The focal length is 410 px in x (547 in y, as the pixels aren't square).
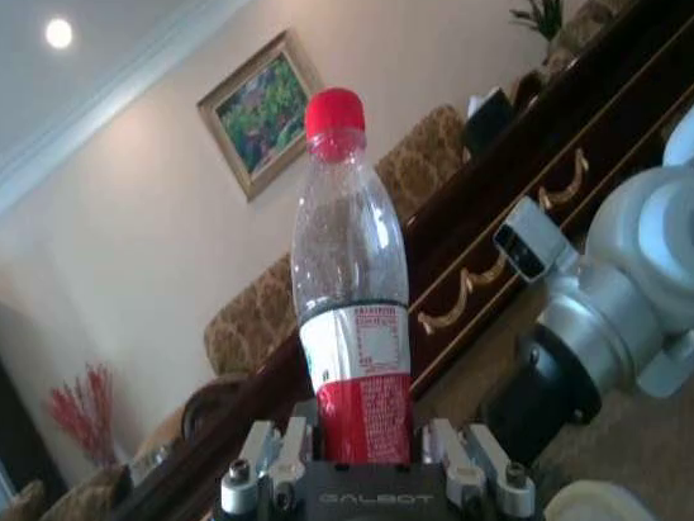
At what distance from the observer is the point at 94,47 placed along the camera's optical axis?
2604 millimetres

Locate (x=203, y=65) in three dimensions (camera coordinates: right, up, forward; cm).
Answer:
(-102.2, 103.8, 295.9)

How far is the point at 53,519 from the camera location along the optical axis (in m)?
1.291

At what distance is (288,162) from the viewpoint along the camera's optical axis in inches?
114.73

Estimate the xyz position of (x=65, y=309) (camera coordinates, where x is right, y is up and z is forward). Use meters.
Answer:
(-1.844, -0.244, 2.659)

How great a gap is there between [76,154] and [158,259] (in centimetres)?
79.9

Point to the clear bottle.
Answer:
[351, 303]

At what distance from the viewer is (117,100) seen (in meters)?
2.846

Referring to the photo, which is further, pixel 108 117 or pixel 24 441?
pixel 108 117

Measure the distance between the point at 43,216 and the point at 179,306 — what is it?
1023 millimetres

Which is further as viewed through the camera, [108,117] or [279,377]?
[108,117]

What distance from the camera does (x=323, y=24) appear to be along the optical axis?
3107 millimetres

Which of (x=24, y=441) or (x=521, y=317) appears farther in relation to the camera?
(x=24, y=441)

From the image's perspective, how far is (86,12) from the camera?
2449 mm

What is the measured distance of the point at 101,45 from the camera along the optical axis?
2.636 meters

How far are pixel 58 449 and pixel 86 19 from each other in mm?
1976

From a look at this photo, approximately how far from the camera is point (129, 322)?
267.0cm

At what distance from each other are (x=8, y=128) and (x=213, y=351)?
5.415 ft
